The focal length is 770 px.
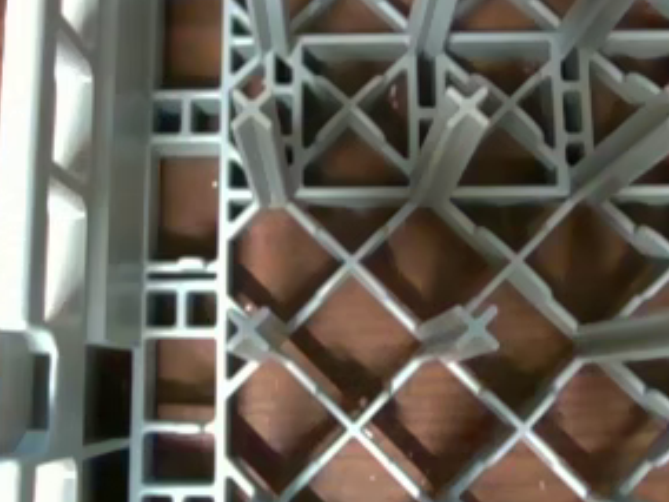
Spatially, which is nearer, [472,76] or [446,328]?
[446,328]

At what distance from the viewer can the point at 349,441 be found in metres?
0.27

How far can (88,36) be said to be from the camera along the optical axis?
0.22m

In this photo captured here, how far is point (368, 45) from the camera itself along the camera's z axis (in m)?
0.27

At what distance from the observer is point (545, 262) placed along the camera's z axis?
0.27 meters

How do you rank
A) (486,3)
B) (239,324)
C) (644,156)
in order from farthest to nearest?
(486,3) > (239,324) > (644,156)

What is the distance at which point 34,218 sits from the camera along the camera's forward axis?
17.8 centimetres

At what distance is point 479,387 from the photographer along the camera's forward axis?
253 mm

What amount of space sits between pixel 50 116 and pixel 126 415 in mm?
110

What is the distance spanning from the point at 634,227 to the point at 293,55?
0.13 metres

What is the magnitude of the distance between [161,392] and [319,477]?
0.06 meters

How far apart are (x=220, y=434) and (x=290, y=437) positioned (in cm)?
2.6

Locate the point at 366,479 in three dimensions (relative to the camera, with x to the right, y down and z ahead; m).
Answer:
(0.011, 0.079, 0.262)

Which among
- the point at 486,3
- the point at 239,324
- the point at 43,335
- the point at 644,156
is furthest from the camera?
the point at 486,3

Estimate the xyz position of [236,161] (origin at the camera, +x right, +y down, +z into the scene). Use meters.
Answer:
(-0.035, -0.031, 0.269)

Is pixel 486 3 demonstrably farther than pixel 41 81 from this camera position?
Yes

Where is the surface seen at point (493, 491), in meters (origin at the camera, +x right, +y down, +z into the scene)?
(0.054, 0.082, 0.262)

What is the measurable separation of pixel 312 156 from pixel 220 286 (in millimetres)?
54

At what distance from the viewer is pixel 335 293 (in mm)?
272

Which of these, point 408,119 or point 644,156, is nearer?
point 644,156

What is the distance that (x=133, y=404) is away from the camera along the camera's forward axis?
253 millimetres

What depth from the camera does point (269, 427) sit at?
26.4cm

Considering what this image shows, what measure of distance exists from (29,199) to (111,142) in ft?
0.17
